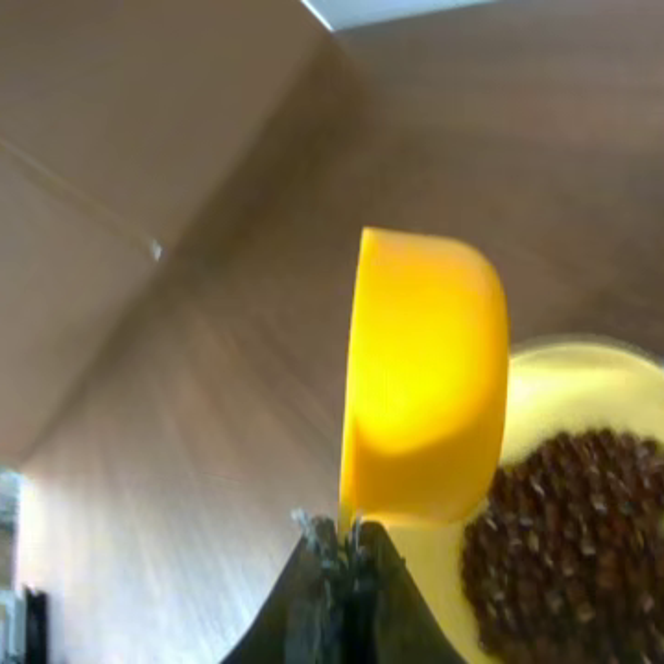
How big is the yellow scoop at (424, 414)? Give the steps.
Actual size ≈ 5.7 cm
Opposite edges: (417, 522), (437, 239)
Size in the image = √((437 − 417)² + (522 − 239)²) = 284 px
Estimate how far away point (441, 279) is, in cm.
11.6
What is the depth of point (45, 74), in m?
0.76
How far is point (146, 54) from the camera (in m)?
0.80
